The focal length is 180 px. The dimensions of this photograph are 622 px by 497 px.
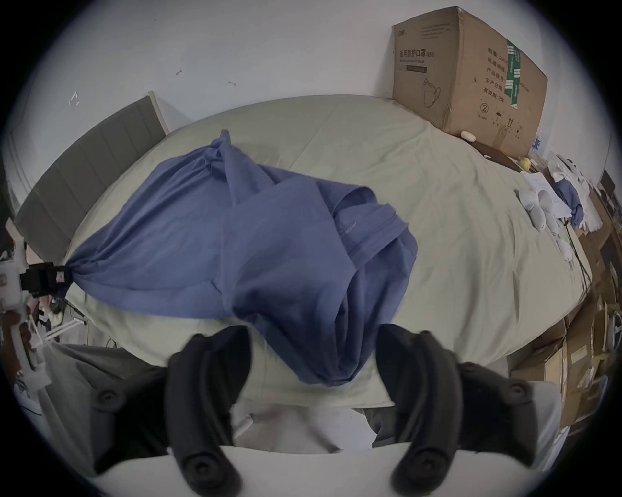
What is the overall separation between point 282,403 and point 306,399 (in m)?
0.019

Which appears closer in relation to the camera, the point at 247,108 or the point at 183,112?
the point at 247,108

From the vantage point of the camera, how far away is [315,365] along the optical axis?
0.111 meters

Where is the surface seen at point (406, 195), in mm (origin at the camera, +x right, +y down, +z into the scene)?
(132, -74, 226)

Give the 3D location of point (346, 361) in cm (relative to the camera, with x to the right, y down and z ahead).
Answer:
(2.6, 8.1, 11.5)

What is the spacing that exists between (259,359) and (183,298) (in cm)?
9.6

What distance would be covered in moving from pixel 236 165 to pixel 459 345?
30.8 cm

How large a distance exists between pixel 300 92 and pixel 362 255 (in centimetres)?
112.3

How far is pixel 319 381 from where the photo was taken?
0.347 ft

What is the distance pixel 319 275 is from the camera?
13.1 centimetres

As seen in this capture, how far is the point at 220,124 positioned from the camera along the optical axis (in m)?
0.586

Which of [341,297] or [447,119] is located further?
[447,119]

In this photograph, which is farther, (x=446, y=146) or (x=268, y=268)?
(x=446, y=146)

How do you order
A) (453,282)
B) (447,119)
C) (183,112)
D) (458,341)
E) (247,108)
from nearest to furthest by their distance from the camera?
1. (458,341)
2. (453,282)
3. (447,119)
4. (247,108)
5. (183,112)

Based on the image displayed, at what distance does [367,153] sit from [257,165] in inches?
8.03

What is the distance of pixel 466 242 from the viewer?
175mm

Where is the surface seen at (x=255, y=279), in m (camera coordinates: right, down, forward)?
(-0.041, 0.023, 0.132)

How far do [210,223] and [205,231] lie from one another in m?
0.013

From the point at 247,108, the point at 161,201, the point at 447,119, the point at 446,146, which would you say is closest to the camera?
the point at 161,201

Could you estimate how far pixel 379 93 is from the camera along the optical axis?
2.544 feet

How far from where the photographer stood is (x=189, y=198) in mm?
254

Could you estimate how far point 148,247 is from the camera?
0.202 m

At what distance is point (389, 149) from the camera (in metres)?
0.309
